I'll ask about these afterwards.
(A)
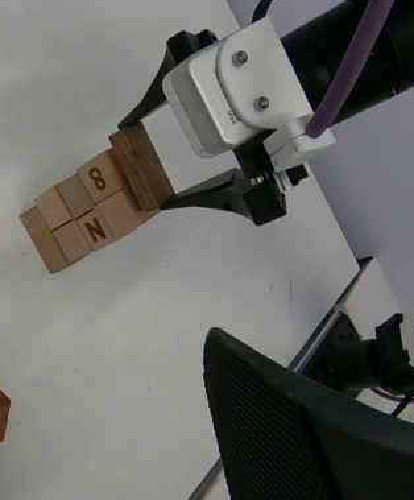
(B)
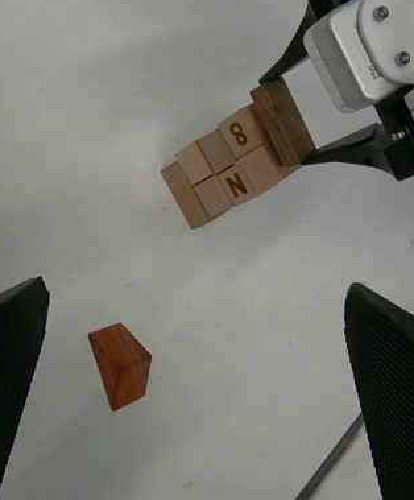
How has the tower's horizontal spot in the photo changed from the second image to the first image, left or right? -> Left
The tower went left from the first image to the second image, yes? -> No
